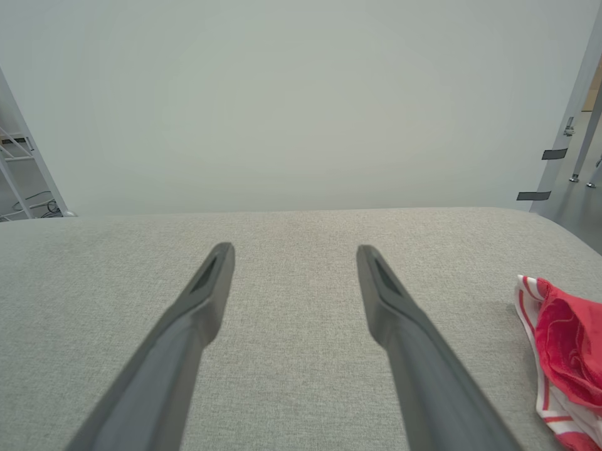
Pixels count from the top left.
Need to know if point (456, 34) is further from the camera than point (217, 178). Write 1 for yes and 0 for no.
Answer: 0
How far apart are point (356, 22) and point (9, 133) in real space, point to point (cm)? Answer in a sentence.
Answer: Point (356, 22) and point (9, 133) are 325.4 cm apart.
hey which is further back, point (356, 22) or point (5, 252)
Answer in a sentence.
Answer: From the camera's viewpoint, the farther of point (356, 22) and point (5, 252) is point (356, 22).
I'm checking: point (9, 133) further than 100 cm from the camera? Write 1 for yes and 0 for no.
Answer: 1
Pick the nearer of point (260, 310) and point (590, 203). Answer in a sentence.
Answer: Measured from the camera, the closer of point (260, 310) and point (590, 203) is point (260, 310).
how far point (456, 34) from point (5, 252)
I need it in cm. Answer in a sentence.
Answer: The vector from point (456, 34) to point (5, 252) has a length of 81.1 cm.
